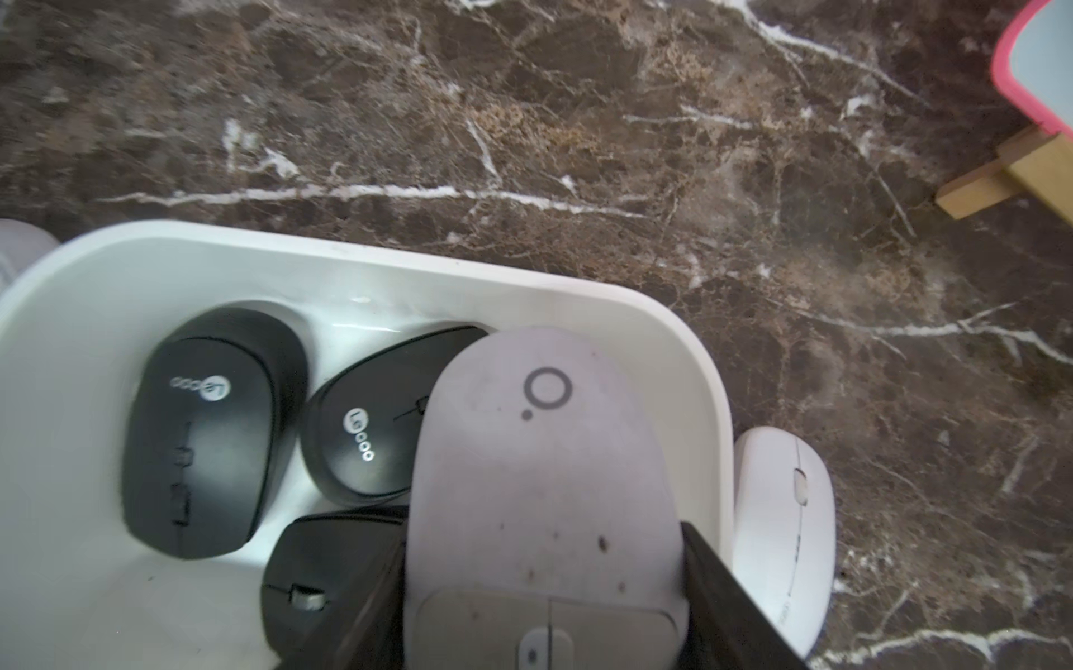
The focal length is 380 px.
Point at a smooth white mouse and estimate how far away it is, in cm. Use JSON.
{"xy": [545, 580], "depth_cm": 7.2}
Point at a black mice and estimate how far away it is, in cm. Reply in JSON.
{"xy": [225, 378], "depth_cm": 15.0}
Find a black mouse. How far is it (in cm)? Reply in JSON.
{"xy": [330, 548], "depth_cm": 14.6}
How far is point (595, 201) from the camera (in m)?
0.215
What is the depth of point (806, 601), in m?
0.168
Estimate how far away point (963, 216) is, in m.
0.236
